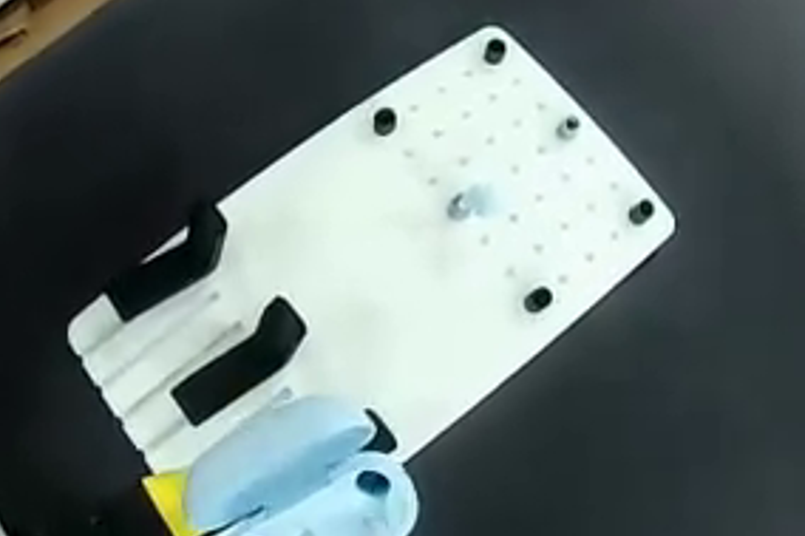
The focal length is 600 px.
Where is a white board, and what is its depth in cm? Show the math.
Location: (412, 293)
Edges: (274, 164), (467, 410)
Size in pixels = √((467 - 274)² + (410 - 164)²) = 313 px
Actual size ≈ 15.8 cm
Depth = focal length × actual size / size in pixels = 600 × 15.8 / 313 = 30.3 cm
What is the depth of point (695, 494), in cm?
28.4
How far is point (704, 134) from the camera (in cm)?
31.0
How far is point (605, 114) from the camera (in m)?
0.31
